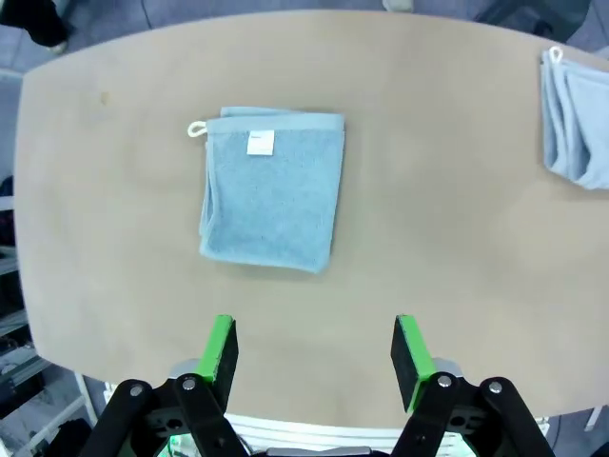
Tell me the distance between the camera and the point at (187, 267). Answer in centimetres. Just the number. 46.4
Estimate how far from the lens the point at (180, 197) is. Answer in centimetres. Just the number. 45.0
Report the point-to-point distance between the point at (93, 172) and the point at (187, 267). Answer in centimetres. Just the number. 22.0
In this picture, how far from the camera is the point at (280, 429)? Answer in centimetres. Just the number. 63.8
Estimate the distance between the camera and the point at (93, 172). Answer in centimetres. Just the number. 46.4
70 cm: is the point at (406, 87) farther than that from the camera? (Y/N) N
